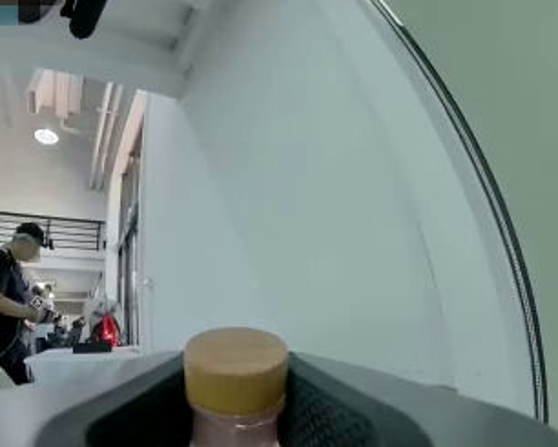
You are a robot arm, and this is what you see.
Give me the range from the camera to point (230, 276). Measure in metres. Estimated at 1.030 metres.
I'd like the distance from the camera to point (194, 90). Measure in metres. Its depth is about 1.645 metres.
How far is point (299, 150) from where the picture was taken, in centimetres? The camera is 78.4 centimetres from point (299, 150).
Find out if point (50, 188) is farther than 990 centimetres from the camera no
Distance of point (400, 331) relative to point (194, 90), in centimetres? Around 175.7 centimetres.
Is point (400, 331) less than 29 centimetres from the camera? no
